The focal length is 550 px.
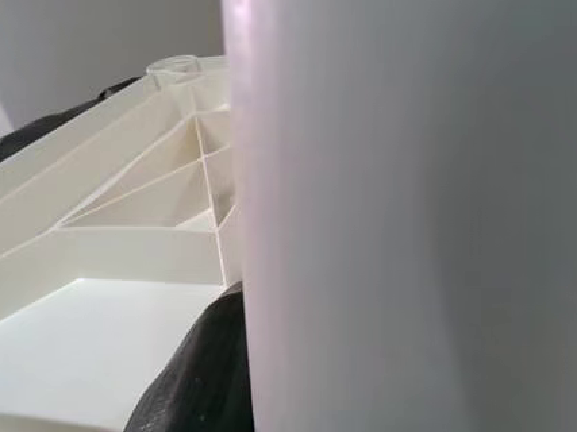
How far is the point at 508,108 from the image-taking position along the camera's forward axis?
4.6 cm

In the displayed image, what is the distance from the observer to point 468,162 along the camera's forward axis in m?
0.048

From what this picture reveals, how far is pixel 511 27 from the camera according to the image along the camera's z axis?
44 mm

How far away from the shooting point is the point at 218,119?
39.6 centimetres

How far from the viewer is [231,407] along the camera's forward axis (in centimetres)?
5.9

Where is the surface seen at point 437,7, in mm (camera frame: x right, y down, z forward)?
(12, -17, 44)

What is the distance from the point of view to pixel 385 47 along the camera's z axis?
0.152 ft

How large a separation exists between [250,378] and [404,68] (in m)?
0.036

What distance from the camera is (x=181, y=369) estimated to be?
0.064m

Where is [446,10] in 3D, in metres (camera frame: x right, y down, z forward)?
(0.013, -0.017, 0.044)

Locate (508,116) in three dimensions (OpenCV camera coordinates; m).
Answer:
(0.019, -0.009, 0.046)

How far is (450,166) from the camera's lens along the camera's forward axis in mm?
48

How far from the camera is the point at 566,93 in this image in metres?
0.045
